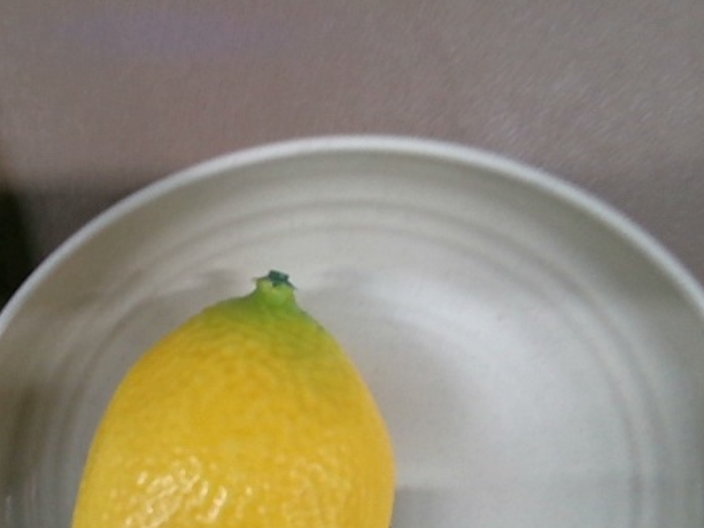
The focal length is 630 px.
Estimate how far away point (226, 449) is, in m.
0.103
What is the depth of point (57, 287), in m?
0.146
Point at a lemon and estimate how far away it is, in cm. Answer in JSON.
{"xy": [231, 523], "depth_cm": 10.0}
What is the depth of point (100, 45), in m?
0.147
